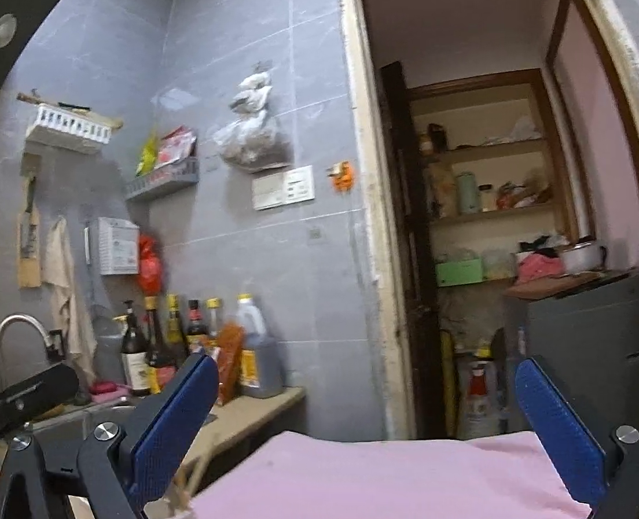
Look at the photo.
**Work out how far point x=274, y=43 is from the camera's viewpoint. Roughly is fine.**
About 92 centimeters.

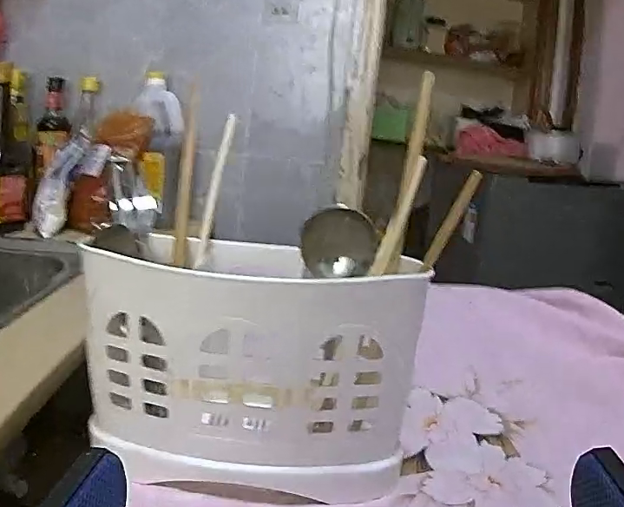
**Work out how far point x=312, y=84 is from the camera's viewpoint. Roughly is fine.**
About 87 centimeters.

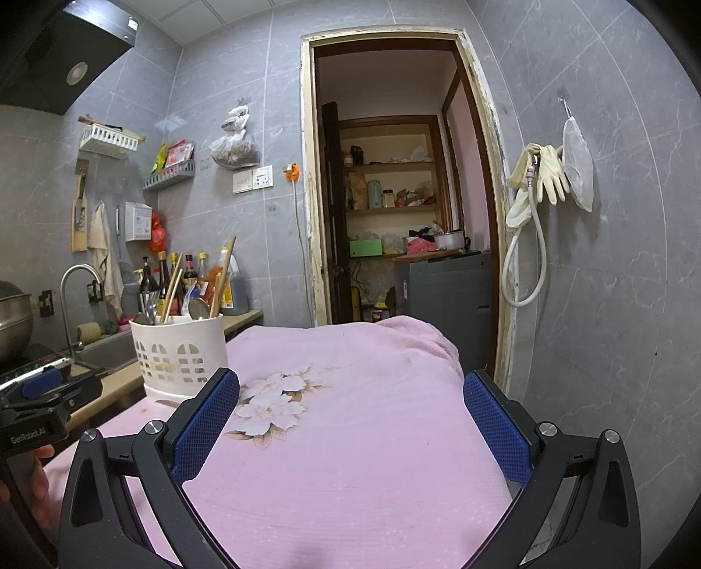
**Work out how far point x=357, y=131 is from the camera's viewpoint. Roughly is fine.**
About 206 centimeters.

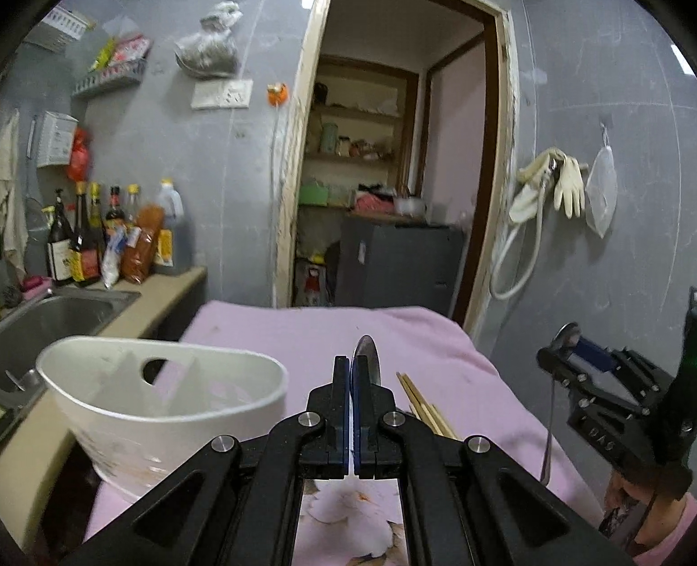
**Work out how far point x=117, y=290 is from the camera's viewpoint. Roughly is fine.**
About 48 centimeters.

